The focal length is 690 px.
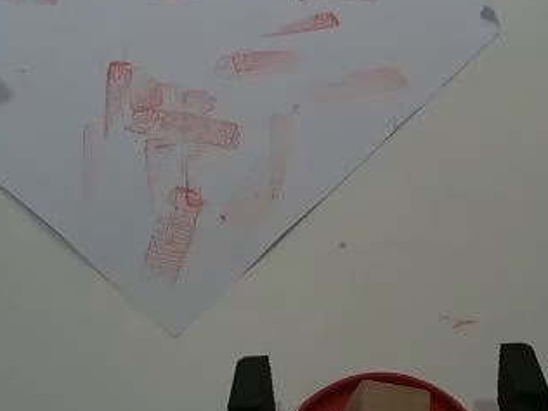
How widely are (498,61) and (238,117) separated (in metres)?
0.120

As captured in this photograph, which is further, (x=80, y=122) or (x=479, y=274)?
(x=80, y=122)

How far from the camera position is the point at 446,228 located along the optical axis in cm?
24.5

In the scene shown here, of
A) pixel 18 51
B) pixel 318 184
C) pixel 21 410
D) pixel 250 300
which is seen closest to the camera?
pixel 21 410

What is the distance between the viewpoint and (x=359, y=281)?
230 mm

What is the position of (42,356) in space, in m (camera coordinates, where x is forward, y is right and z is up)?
(0.213, -0.068, -0.045)

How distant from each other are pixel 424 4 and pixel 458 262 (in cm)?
13.7

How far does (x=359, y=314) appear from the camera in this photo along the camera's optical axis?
22.3 centimetres

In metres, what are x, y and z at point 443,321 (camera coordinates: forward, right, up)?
(0.222, 0.056, -0.039)

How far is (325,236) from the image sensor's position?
0.240m

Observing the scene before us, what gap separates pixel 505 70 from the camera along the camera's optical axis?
29.2 cm

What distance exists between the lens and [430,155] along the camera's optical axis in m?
0.264

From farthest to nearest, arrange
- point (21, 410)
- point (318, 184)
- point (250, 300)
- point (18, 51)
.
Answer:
point (18, 51)
point (318, 184)
point (250, 300)
point (21, 410)

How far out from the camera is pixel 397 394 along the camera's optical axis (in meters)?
0.161

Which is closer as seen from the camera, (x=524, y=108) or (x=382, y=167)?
(x=382, y=167)

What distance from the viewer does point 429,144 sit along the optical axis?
10.50 inches

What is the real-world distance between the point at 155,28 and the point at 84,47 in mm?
29

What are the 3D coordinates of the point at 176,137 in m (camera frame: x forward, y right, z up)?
(0.260, -0.035, 0.025)

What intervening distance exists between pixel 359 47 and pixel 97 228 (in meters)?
0.134

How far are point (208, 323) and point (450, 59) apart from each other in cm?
15.8

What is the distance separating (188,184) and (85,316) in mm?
57

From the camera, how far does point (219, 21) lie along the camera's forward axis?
296 mm
